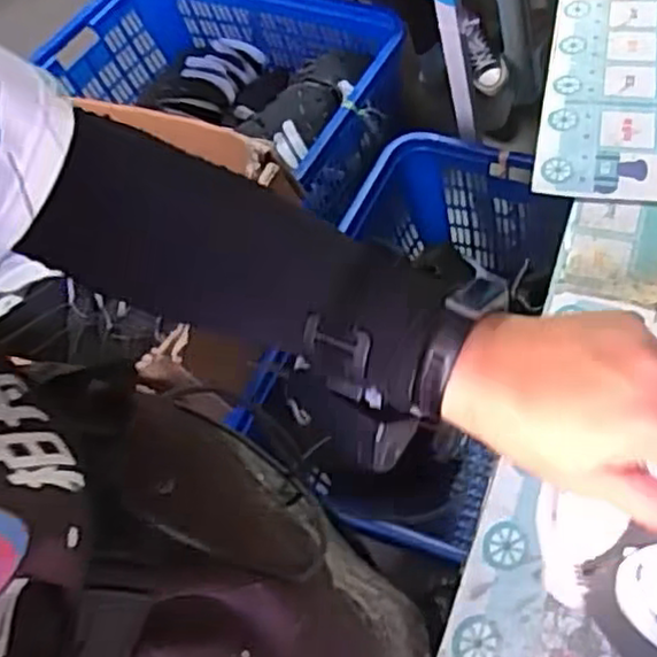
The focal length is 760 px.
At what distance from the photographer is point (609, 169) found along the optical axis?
2.800 ft

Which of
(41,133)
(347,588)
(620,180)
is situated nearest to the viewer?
(41,133)

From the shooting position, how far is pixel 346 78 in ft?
5.393

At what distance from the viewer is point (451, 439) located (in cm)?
141.7

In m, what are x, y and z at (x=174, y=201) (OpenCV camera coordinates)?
(-0.080, -0.071, 0.435)

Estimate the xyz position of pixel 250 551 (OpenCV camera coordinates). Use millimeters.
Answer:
(-38, 122, 465)

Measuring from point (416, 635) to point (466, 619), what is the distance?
0.240 ft

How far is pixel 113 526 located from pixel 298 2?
159.9 centimetres

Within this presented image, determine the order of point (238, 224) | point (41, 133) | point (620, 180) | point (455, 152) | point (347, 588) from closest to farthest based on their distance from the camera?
point (41, 133)
point (238, 224)
point (347, 588)
point (620, 180)
point (455, 152)

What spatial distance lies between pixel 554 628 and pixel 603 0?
0.842 meters

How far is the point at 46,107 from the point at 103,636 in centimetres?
23.9

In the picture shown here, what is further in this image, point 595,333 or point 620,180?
point 620,180

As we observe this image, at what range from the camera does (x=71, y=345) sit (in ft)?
1.536

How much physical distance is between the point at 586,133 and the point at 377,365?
63.3 cm

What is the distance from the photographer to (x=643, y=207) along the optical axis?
82.1cm

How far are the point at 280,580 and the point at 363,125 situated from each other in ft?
4.185

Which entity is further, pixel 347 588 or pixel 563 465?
pixel 347 588

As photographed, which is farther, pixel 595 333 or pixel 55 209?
pixel 55 209

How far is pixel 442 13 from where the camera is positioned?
1.361 metres

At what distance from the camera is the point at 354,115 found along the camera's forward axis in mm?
1569

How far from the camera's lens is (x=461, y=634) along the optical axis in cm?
65.5

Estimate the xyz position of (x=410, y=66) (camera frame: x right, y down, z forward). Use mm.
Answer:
(217, -697, 1945)

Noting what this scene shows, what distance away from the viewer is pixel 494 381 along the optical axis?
348mm
